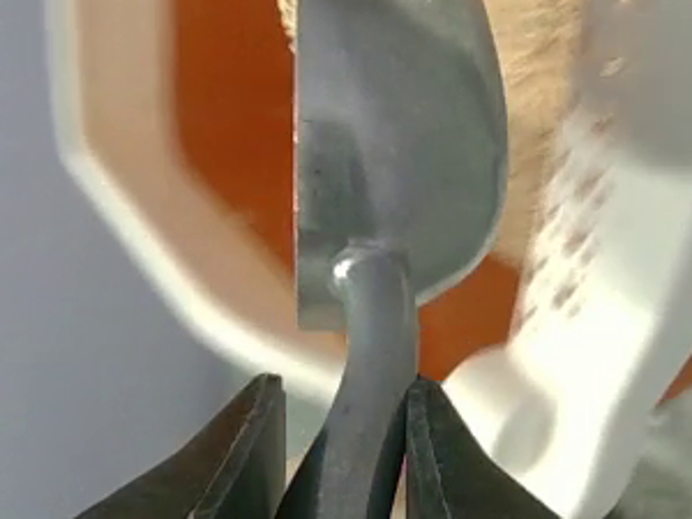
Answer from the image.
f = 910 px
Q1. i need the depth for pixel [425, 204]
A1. 16.1 cm

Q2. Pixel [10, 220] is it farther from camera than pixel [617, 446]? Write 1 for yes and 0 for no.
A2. 1

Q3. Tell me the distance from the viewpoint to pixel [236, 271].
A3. 37.8 cm

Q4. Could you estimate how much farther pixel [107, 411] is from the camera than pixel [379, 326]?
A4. 71.0 cm

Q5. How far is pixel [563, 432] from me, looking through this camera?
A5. 25.0 cm

